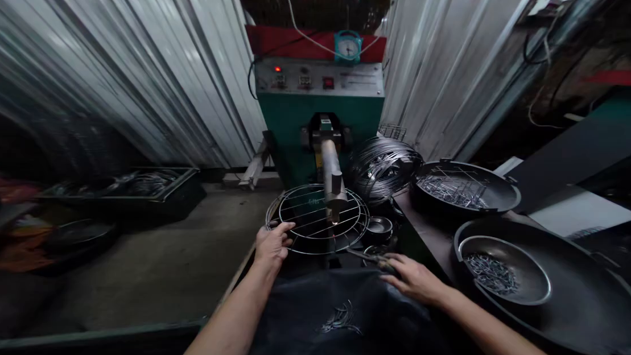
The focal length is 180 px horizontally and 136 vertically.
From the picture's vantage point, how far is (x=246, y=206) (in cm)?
144.6

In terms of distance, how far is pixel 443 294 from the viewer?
0.254m

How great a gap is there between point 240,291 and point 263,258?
0.212ft

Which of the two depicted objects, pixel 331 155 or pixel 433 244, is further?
pixel 433 244

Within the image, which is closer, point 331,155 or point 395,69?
point 331,155

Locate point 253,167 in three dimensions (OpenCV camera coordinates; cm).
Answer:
(-16.0, -3.5, 52.8)

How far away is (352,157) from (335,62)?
0.349 m

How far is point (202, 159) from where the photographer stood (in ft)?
4.915

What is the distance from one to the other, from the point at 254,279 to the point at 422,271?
299mm

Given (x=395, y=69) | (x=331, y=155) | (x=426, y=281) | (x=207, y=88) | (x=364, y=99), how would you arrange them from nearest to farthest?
(x=426, y=281) < (x=331, y=155) < (x=364, y=99) < (x=395, y=69) < (x=207, y=88)

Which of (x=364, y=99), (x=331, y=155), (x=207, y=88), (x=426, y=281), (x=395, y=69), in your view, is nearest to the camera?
(x=426, y=281)

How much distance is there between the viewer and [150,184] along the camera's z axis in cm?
132.6

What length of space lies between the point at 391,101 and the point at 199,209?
1673 millimetres

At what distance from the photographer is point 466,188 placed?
71.2 cm

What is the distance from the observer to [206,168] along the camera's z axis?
61.91 inches

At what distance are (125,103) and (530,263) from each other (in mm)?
1954

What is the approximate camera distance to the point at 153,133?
1.333 m

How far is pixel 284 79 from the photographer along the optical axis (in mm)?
521

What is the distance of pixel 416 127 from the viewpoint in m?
1.256

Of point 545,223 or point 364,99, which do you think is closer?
point 364,99

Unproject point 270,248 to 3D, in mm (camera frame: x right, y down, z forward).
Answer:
(-81, 177, 353)

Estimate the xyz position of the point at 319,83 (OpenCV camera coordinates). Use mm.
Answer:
(16, -338, 513)

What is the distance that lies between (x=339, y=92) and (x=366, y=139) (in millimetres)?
193
